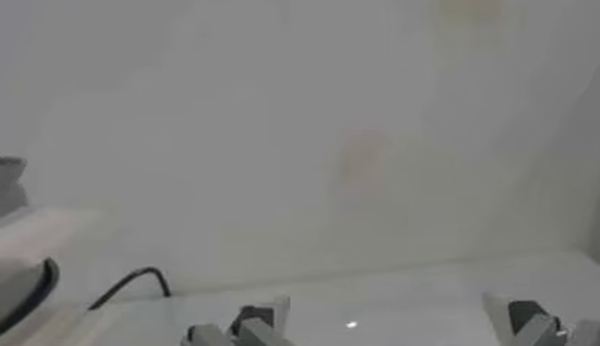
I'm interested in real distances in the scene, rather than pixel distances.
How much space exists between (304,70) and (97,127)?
0.257 metres

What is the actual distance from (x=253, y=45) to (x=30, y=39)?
0.256m

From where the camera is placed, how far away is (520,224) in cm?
59.5

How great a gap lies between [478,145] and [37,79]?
529mm

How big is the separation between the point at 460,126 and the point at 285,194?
0.230m

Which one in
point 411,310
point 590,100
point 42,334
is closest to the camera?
point 42,334

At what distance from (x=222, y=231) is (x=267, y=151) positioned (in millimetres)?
116

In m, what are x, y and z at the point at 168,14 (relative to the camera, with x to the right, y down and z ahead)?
(-0.145, -0.179, 0.585)

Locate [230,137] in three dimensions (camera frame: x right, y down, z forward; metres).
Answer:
(-0.081, -0.041, 0.604)

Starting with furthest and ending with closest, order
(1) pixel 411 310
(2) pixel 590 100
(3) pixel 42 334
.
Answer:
(2) pixel 590 100, (1) pixel 411 310, (3) pixel 42 334

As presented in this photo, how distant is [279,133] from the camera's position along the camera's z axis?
23.53 inches

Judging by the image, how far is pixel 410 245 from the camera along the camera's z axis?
0.610 m

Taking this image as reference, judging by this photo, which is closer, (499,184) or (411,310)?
(411,310)

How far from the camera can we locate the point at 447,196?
59.5 centimetres

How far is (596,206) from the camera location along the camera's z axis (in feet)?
1.912

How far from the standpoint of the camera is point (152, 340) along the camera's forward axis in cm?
53.4

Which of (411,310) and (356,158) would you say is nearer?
(411,310)

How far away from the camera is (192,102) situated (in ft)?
1.969

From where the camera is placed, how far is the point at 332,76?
0.580 metres

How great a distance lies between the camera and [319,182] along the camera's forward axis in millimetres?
605

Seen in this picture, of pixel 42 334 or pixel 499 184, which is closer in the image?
pixel 42 334

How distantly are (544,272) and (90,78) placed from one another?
0.578 metres

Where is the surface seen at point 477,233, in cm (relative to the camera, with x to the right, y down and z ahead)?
(22.6, 7.7, 60.1)
